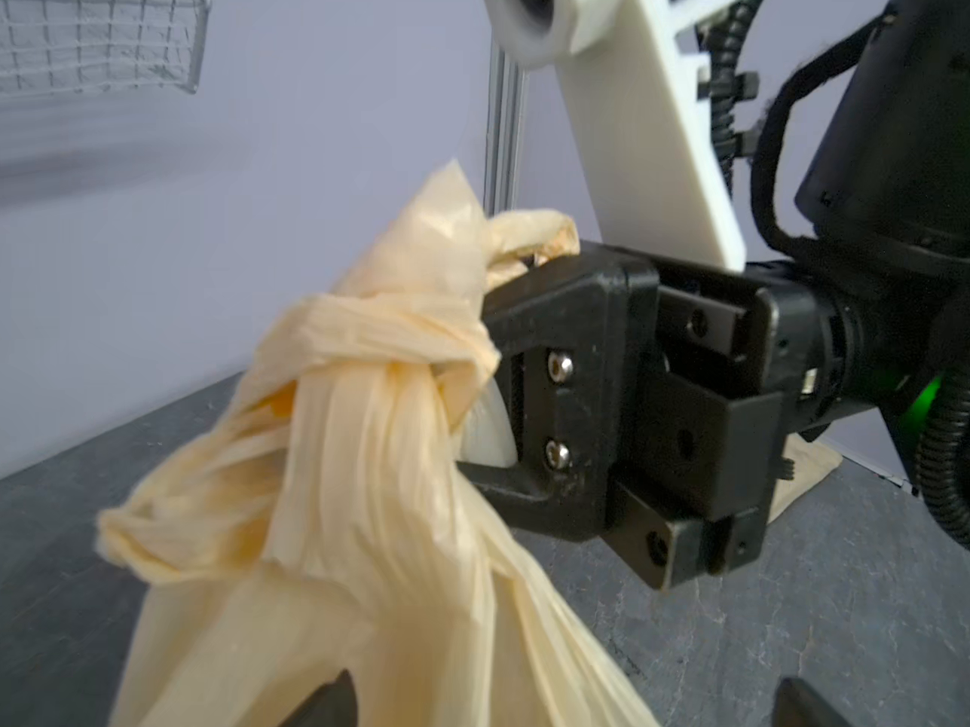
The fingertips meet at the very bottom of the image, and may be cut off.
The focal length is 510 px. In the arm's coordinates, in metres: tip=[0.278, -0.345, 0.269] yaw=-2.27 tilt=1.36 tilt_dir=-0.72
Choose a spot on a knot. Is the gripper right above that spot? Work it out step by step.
Knot: at (397, 337)
Where the gripper would land: (546, 717)
Gap right in the image ≈ -0.031 m
Gap up in the image ≈ 0.026 m
Image right, in the arm's axes = (cos(yaw), sin(yaw)) = (cos(-2.27), sin(-2.27)) = (-0.644, -0.765)
Image up, in the arm's axes = (-sin(yaw), cos(yaw)) = (0.765, -0.644)
Move = gap right × image right + gap up × image up = -0.031 × (-0.644, -0.765) + 0.026 × (0.765, -0.644) = (0.040, 0.007) m
New position = tip + move = (0.278, -0.345) + (0.040, 0.007) = (0.318, -0.338) m
Length of the move = √(0.040² + 0.007²) = 0.041 m
Lined up (within 0.02 m)? 0.041 ≥ 0.02, so no
